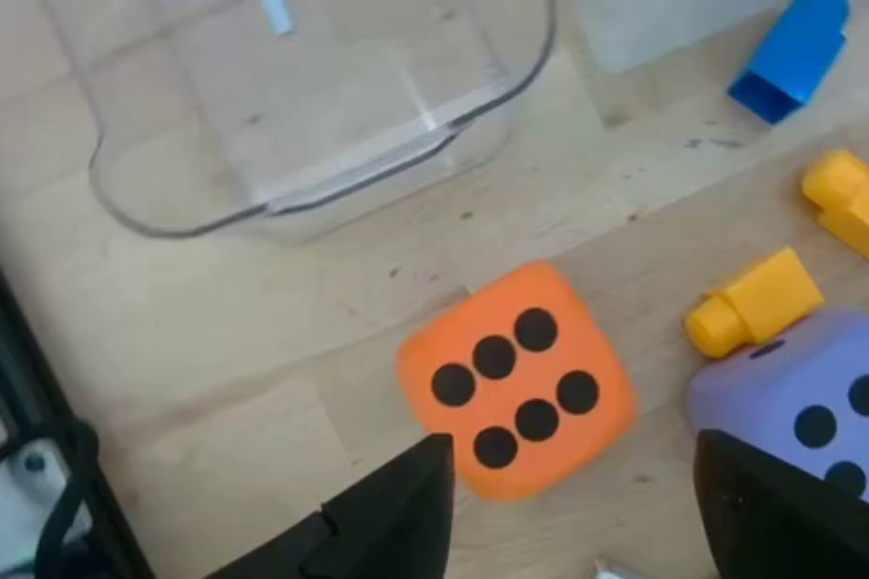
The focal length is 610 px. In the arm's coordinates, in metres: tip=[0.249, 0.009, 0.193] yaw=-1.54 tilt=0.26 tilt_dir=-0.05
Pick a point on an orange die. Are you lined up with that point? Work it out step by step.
Orange die: at (514, 382)
Where the gripper would land: (535, 366)
Offset right in the image ≈ -0.008 m
Offset up in the image ≈ -0.006 m
Image right, in the arm's axes = (cos(yaw), sin(yaw)) = (cos(-1.54), sin(-1.54)) = (0.031, -1.000)
Image up, in the arm's axes = (-sin(yaw), cos(yaw)) = (1.000, 0.031)
Move = offset right × image right + offset up × image up = -0.008 × (0.031, -1.000) + (-0.006) × (1.000, 0.031) = (-0.006, 0.008) m
Target = tip + move = (0.249, 0.009) + (-0.006, 0.008) = (0.243, 0.017) m
Length of the move = √((-0.006)² + 0.008²) = 0.010 m
Lined up (within 0.02 m)? 0.010 < 0.02, so yes
